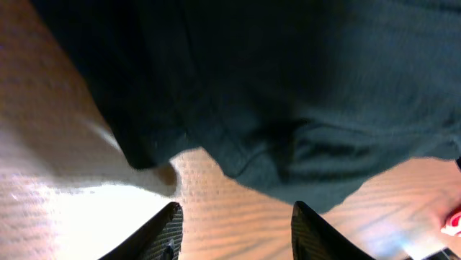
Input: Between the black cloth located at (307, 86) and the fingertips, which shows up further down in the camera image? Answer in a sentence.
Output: In the camera image, the fingertips appear further down.
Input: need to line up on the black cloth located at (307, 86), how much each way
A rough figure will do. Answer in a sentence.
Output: Move 3 cm to the right and 5 cm up to align with the black cloth located at (307, 86).
